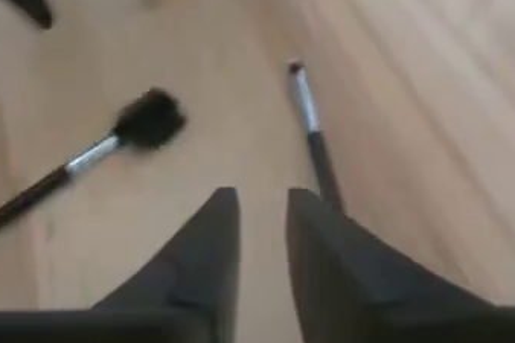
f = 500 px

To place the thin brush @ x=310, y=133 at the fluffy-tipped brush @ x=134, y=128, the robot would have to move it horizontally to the left in the image.
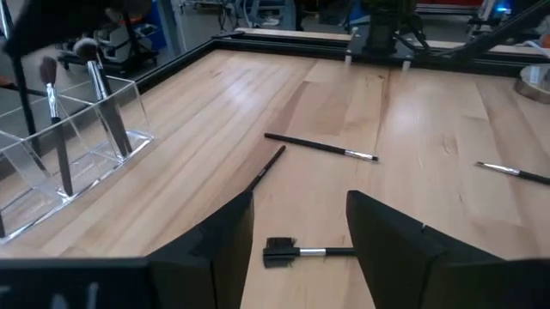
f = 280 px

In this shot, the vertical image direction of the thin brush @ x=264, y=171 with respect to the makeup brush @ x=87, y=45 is down.
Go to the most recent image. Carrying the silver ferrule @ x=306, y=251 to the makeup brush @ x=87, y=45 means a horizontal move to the left in the frame.
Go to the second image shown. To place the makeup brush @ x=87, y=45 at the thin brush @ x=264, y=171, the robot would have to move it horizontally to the right in the image.
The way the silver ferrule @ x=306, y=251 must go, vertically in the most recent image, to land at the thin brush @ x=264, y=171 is up.
